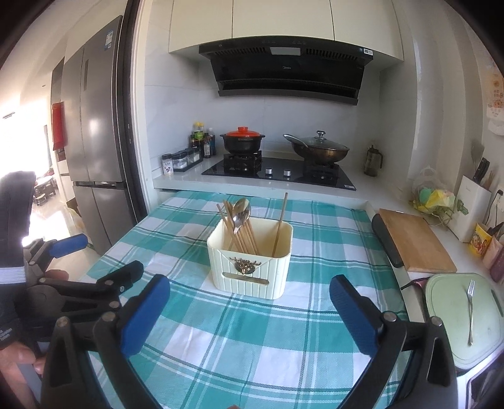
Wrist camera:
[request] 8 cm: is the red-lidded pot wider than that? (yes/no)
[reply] yes
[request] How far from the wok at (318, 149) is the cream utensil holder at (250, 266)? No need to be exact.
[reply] Around 70 cm.
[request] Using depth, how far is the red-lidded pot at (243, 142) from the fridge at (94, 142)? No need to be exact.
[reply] 90 cm
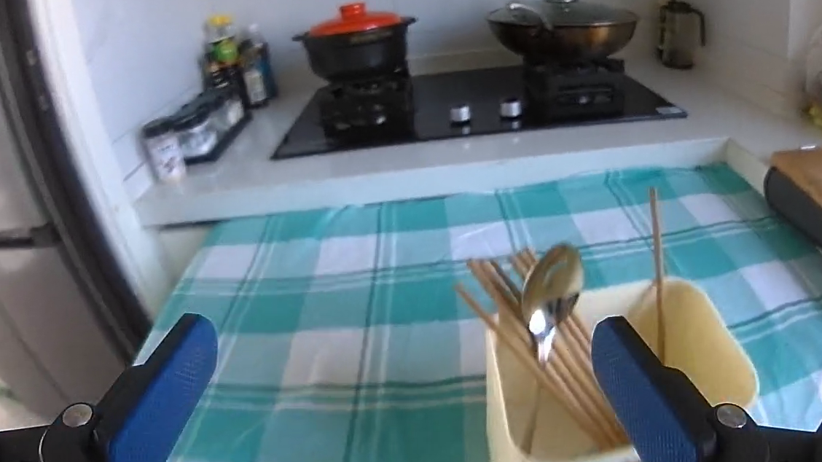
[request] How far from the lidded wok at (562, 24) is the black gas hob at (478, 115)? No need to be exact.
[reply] Around 22 cm.
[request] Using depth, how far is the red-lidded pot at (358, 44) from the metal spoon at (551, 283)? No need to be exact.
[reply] 65 cm
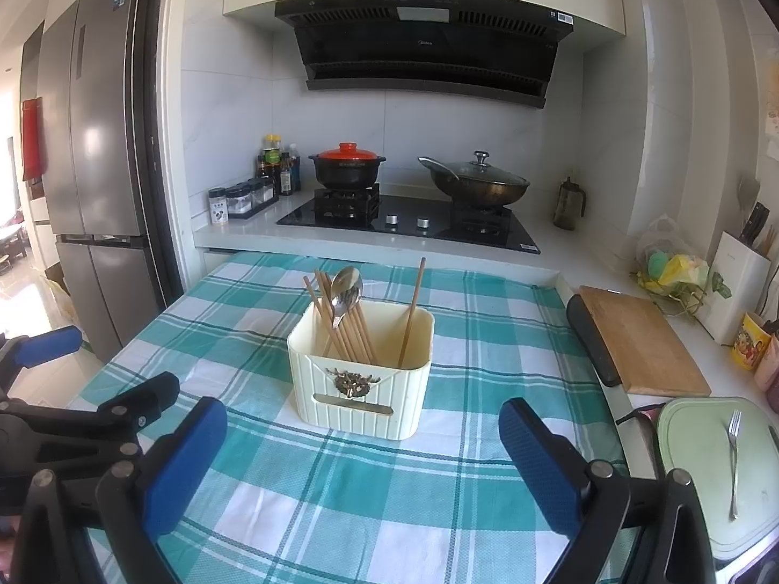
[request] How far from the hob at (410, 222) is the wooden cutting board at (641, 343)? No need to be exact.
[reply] Around 70 cm.
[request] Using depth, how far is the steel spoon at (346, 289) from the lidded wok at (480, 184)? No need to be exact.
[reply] 61 cm
